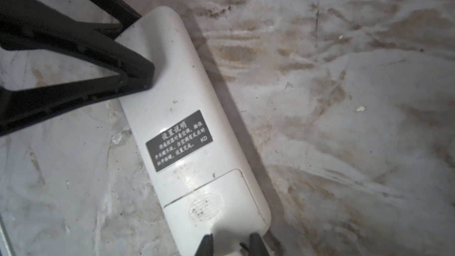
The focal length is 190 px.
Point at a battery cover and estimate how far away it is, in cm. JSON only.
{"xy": [213, 199], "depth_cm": 9.7}
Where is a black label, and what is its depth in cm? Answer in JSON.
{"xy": [179, 140], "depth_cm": 10.3}
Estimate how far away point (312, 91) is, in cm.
10.4
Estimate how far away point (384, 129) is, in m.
0.09
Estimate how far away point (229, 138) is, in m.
0.10
